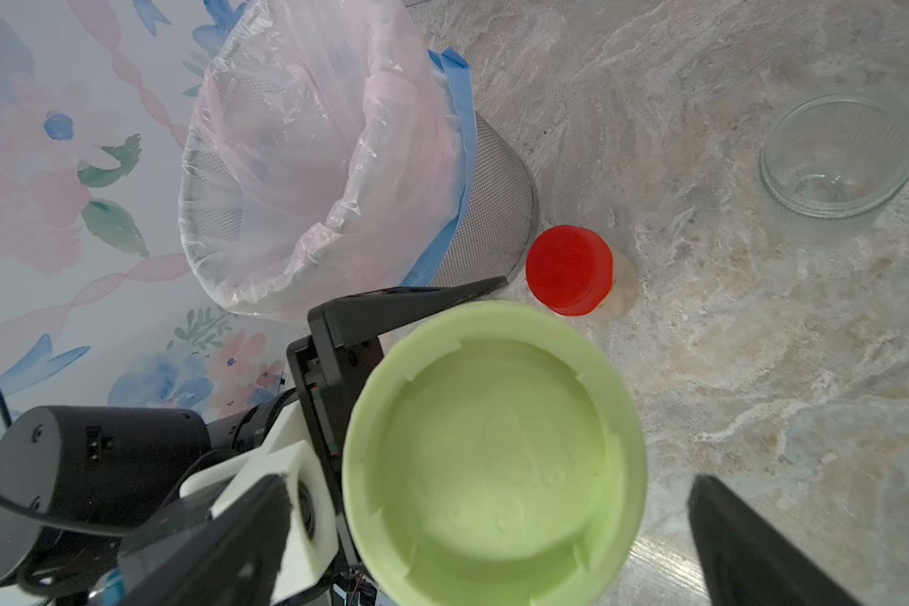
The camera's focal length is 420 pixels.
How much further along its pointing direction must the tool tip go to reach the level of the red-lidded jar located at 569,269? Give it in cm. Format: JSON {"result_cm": 24.2}
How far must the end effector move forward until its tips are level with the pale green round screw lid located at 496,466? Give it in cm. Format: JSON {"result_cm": 1.3}
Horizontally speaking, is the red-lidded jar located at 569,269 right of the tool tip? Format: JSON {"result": true}
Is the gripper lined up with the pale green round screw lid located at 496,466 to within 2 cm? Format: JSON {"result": true}
